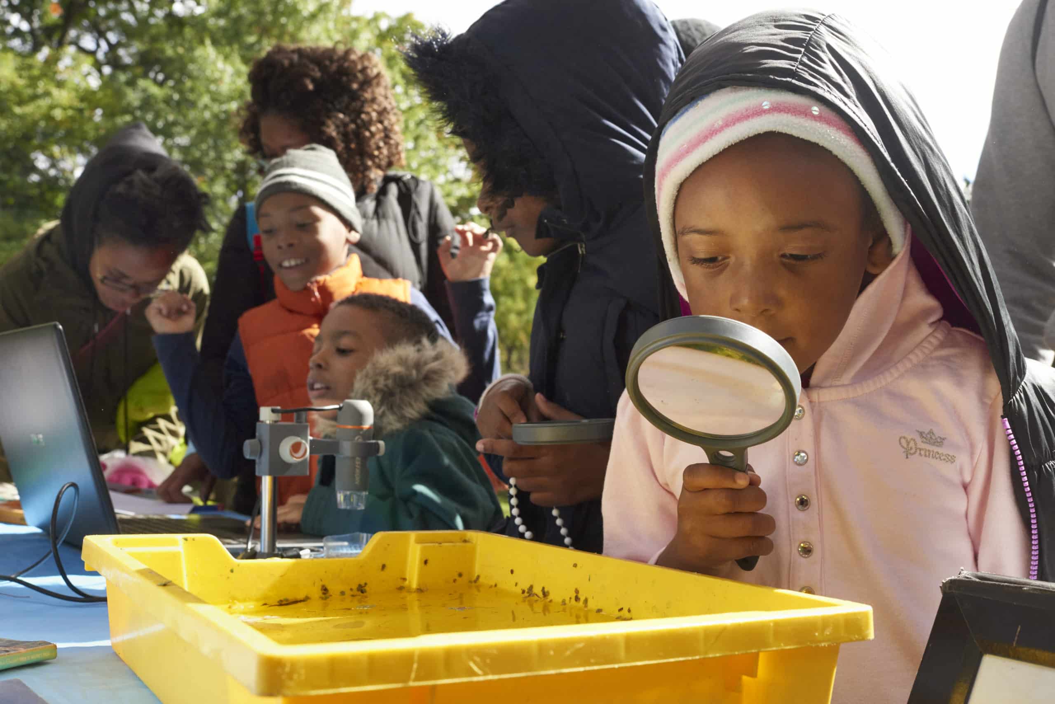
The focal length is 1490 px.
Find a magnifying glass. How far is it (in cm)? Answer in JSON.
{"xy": [713, 388], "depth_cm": 100.0}
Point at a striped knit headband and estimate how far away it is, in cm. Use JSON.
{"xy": [746, 123], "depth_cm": 107.8}
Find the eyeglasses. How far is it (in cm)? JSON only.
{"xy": [134, 287], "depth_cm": 215.7}
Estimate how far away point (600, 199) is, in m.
1.349
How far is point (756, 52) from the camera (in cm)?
108.4
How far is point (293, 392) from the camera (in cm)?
186.3
